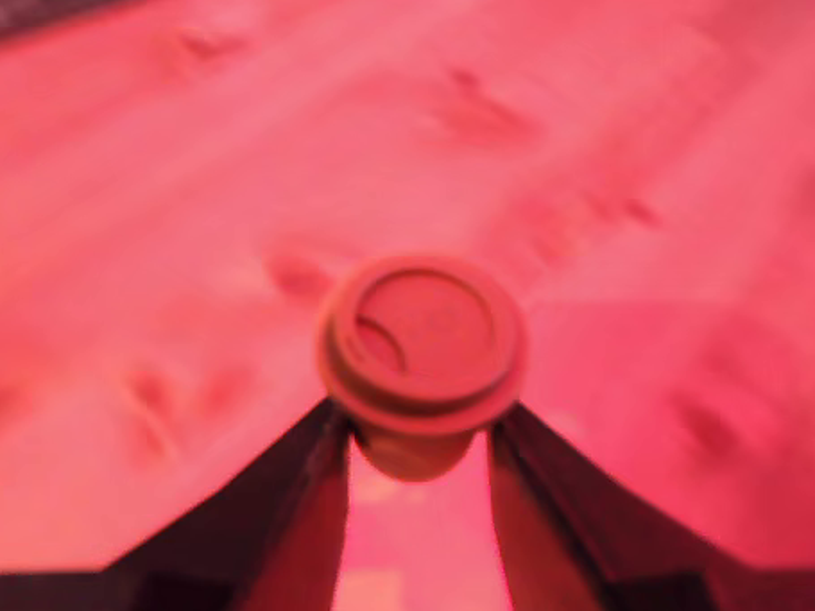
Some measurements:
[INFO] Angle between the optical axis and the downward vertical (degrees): 37
